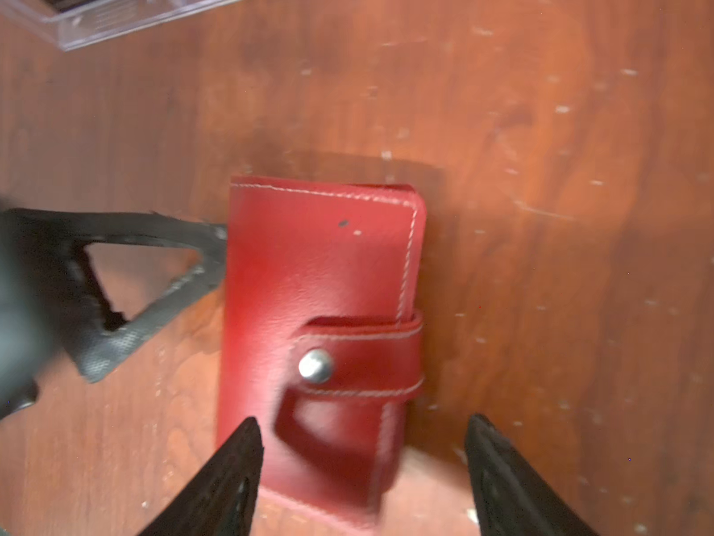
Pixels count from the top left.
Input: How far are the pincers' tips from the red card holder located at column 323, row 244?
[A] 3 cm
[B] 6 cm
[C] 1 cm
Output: [B] 6 cm
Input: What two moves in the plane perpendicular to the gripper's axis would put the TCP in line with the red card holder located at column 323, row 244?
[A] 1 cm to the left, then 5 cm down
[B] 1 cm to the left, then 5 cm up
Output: [B] 1 cm to the left, then 5 cm up
